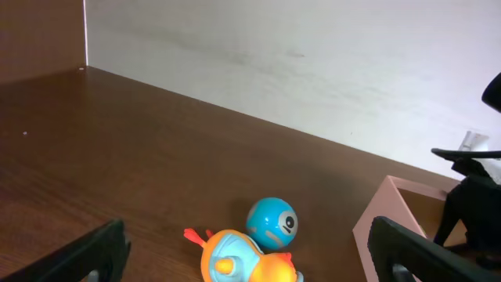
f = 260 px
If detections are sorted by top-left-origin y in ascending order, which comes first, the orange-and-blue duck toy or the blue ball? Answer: The blue ball.
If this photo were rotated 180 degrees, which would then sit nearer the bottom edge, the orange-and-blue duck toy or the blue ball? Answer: The blue ball.
